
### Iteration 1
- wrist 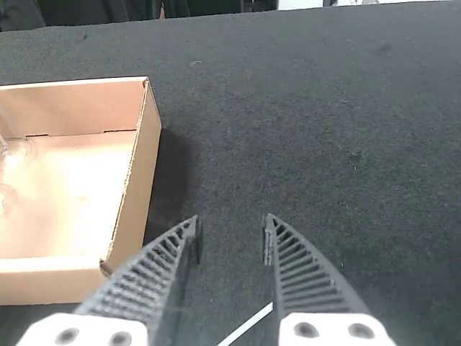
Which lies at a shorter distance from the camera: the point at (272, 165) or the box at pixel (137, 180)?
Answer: the box at pixel (137, 180)

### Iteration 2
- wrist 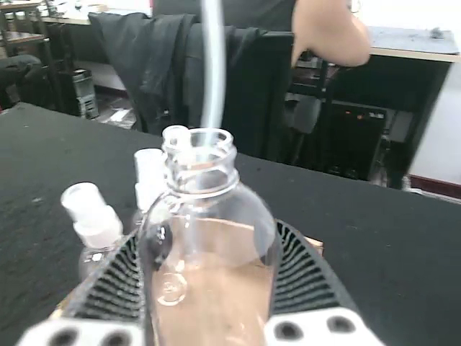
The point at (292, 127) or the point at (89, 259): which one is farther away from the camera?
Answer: the point at (292, 127)
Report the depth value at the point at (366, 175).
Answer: 158.5 centimetres
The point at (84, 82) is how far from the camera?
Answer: 193.7 centimetres
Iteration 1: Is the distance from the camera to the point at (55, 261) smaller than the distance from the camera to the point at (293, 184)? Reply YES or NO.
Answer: YES
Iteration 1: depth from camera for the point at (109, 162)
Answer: 32.0 centimetres
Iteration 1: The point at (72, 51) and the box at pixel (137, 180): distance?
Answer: 28.7 centimetres
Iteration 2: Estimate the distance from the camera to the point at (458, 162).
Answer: 146.8 centimetres
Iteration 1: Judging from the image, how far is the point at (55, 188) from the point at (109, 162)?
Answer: 5.3 centimetres
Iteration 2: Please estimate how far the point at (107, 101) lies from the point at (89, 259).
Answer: 218.2 centimetres
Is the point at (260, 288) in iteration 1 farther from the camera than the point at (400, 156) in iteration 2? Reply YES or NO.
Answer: NO
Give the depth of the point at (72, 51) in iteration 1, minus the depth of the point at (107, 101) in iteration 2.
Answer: -176.3 centimetres
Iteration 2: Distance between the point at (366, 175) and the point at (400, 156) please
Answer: 23.5 centimetres
